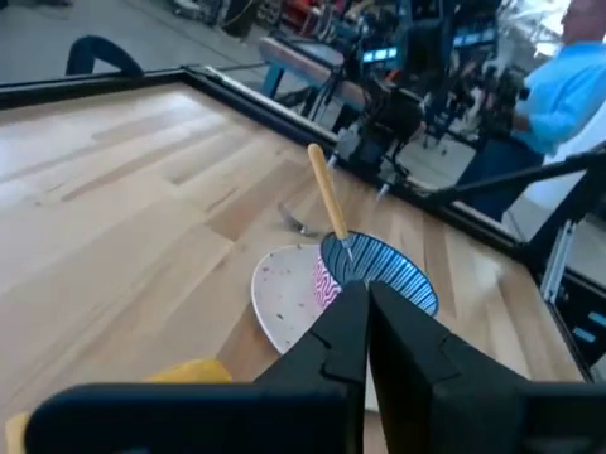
whether pixel [183, 30] is farther from the viewer than pixel [587, 322]
Write 1 for yes and 0 for no.

1

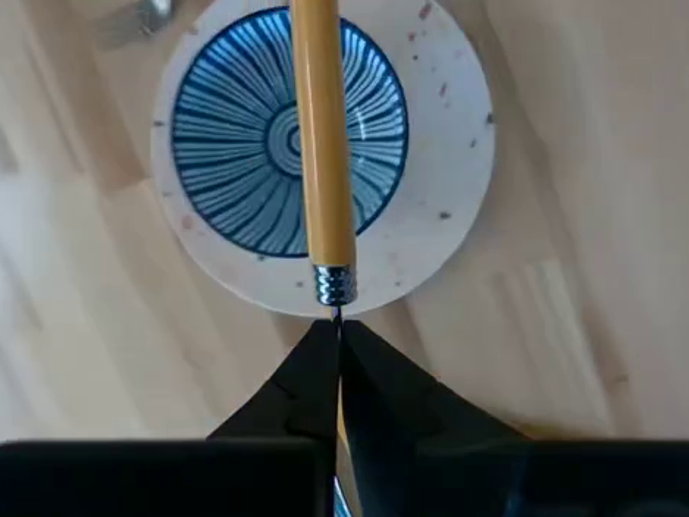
whether the blue-patterned bowl at [243, 171] is farther from the viewer than the yellow-handled spoon at [318, 141]
Write 1 for yes and 0 for no.

1

